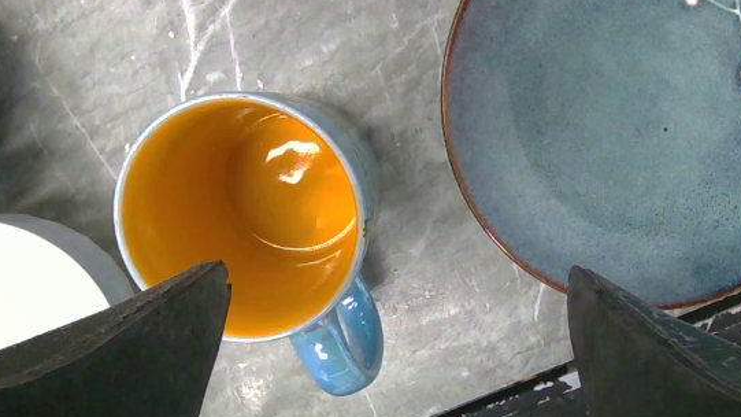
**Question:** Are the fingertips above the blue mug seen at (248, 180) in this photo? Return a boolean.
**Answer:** False

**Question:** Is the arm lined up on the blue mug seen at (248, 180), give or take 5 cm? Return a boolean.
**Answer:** False

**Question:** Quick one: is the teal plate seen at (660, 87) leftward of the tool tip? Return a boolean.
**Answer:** False

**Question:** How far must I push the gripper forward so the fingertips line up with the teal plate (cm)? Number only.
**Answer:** 15.7

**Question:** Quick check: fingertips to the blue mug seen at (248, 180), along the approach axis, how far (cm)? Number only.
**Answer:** 11.9

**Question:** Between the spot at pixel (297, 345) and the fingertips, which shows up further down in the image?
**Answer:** The spot at pixel (297, 345)

